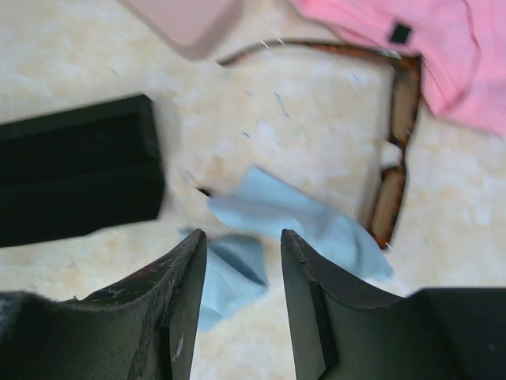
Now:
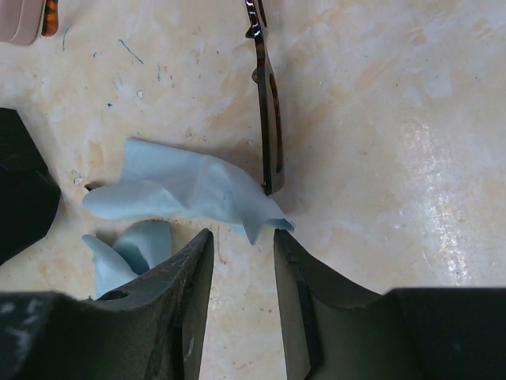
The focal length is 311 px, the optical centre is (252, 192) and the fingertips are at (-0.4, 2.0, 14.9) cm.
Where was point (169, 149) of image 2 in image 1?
[289, 187]
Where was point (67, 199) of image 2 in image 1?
[170, 193]
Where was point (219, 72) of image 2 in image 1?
[346, 150]
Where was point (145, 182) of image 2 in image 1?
[264, 206]
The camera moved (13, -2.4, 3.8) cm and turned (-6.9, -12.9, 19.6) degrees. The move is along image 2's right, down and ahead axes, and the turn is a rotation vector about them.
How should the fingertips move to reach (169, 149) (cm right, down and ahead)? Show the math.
In image 1: (289, 187)
Lens distortion: small
Without the rotation = (289, 187) rotated by (6.9, 12.9, -19.6) degrees = (352, 123)
Shift in x = 352 − 169 = 183 px
Pixels from centre = 352 − 252 = 100 px
Depth = (focal length × move right − pixels from centre × move ahead) ÷ shift = (311 × 13 − 100 × 3.8) ÷ 183 = (4043 − 380) ÷ 183 = 3663 ÷ 183 = 20.0 cm
Right of the camera = (x − centre x) × depth ÷ focal length = (169 − 252) × 20.0 ÷ 311 = -5.3 cm
Down from the camera = (y − centre y) × depth ÷ focal length = (149 − 192) × 20.0 ÷ 311 = -2.8 cm
From the fingertips = (right, down, depth) − fingertips = (-5.3, -2.8, 20.0) − (-0.4, 2.0, 14.9) = (-4.9, -4.8, 5.1) cm
Is that point where the fingertips would close? no
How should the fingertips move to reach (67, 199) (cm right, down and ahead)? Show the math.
In image 1: (170, 193)
Lens distortion: small
Without the rotation = (170, 193) rotated by (6.9, 12.9, -19.6) degrees = (239, 172)
Shift in x = 239 − 67 = 172 px
Pixels from centre = 239 − 252 = -13 px
Depth = (focal length × move right − pixels from centre × move ahead) ÷ shift = (311 × 13 − (-13) × 3.8) ÷ 172 = (4043 − (-49.4)) ÷ 172 = 4092.4 ÷ 172 = 23.8 cm
Right of the camera ≈ -14.4 cm
Down from the camera ≈ 0.6 cm
From the fingertips = (right, down, depth) − fingertips = (-14.4, 0.6, 23.8) − (-0.4, 2.0, 14.9) = (-14.0, -1.4, 8.9) cm
Is that point where the fingertips would close? no
